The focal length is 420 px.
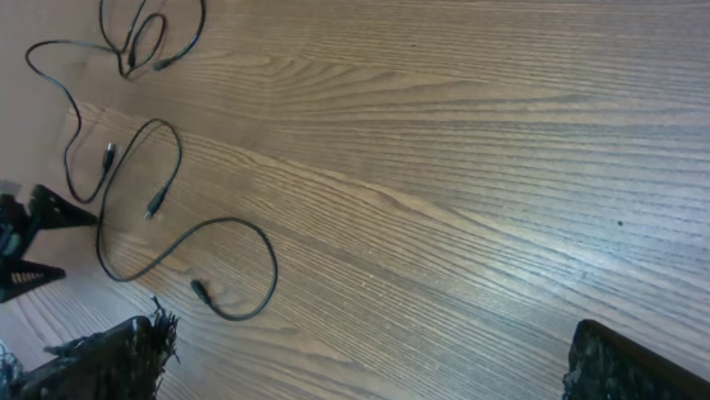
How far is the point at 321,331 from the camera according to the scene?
1.354 ft

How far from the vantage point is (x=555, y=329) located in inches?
12.18

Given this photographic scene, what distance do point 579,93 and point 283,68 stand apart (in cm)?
33.7

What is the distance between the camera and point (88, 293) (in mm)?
624

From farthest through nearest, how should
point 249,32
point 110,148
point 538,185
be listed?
point 110,148 > point 249,32 > point 538,185

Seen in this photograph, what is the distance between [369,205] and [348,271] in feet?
0.224

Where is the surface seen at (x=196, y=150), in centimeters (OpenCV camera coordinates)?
(-21.2, -6.6, 56.3)

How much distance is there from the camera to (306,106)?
1.577 ft

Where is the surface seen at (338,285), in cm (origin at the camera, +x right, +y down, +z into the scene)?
(-1.6, 8.5, 41.3)

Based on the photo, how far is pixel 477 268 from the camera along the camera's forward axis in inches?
13.70

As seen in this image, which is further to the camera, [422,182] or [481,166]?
[422,182]

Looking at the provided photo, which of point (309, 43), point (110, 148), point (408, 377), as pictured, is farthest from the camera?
point (110, 148)

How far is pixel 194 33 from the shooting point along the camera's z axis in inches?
24.56

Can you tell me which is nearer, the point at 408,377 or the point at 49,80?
the point at 408,377

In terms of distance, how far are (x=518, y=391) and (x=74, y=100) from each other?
85.3cm

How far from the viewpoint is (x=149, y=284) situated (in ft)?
1.832

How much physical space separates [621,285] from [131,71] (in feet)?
2.430

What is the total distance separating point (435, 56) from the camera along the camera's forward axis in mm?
407

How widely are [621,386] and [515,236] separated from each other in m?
0.273

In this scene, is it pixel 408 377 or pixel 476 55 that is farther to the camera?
pixel 476 55

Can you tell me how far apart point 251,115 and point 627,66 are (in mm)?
405

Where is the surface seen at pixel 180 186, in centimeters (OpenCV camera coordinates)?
(-23.5, -1.8, 56.7)

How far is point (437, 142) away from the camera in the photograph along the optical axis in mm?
388
